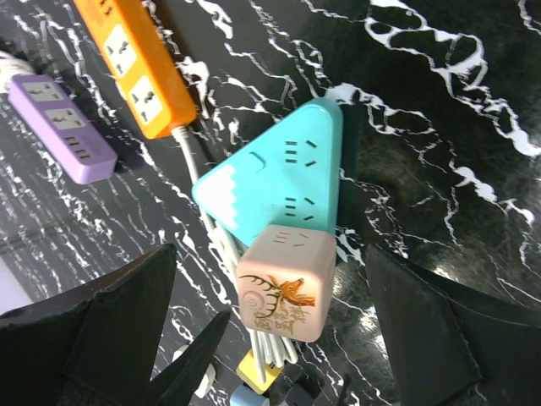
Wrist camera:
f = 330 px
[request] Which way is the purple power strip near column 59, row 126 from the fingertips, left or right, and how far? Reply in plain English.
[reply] 252mm to the left.
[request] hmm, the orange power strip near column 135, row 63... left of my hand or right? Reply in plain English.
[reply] For the orange power strip near column 135, row 63, it's left.
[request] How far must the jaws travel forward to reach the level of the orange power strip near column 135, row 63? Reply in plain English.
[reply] Approximately 204mm.
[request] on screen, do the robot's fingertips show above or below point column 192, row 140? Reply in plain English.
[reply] In the image, the robot's fingertips are below point column 192, row 140.
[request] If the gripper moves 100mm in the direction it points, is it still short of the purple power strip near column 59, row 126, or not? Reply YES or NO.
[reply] YES
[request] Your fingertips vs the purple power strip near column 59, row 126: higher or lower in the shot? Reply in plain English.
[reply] In the shot, the fingertips appear lower than the purple power strip near column 59, row 126.
